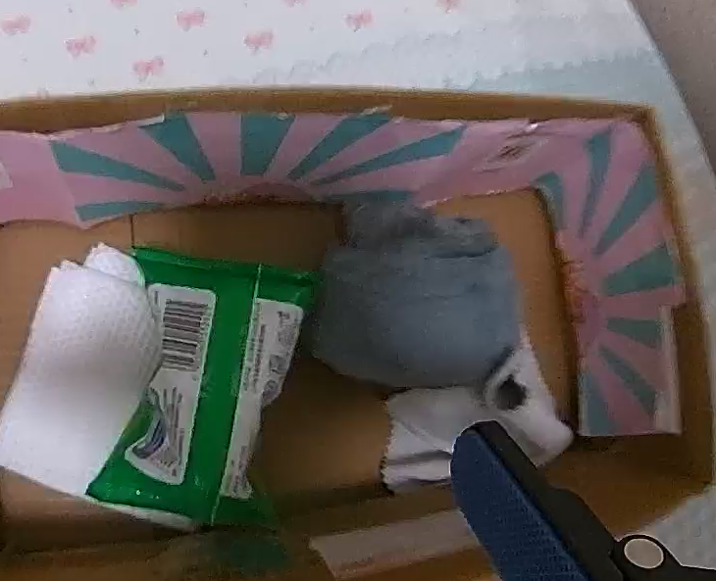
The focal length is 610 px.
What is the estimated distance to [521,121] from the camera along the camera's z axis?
23.9 centimetres

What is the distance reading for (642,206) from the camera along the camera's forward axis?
0.260 meters

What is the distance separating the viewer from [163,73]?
27.1 cm

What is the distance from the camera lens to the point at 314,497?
10.35 inches

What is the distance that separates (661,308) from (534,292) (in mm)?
78

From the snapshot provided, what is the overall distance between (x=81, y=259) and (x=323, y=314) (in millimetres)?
109

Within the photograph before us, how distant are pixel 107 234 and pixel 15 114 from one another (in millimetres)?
94

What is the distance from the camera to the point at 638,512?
0.217 metres

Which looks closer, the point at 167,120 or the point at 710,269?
the point at 167,120

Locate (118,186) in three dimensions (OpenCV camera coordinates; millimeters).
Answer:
(-92, -40, 218)

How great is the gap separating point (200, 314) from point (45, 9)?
0.186m

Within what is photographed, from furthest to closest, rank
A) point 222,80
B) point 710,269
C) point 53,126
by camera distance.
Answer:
point 710,269 → point 222,80 → point 53,126

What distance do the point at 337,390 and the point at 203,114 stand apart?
142 mm

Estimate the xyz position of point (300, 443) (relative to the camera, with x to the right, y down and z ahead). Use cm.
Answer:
(-2.4, 6.8, 26.4)

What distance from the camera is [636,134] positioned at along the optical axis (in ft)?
0.839

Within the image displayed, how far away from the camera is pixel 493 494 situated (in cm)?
10.1

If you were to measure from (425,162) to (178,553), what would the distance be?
0.191 m

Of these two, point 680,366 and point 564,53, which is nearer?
point 680,366

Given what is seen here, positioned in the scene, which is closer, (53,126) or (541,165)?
(53,126)

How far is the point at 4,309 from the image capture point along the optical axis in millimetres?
233

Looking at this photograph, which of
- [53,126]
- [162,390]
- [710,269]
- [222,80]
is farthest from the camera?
[710,269]

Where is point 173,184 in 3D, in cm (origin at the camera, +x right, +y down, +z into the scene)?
(-7.3, -4.3, 23.1)

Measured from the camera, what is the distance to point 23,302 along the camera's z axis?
0.236 metres
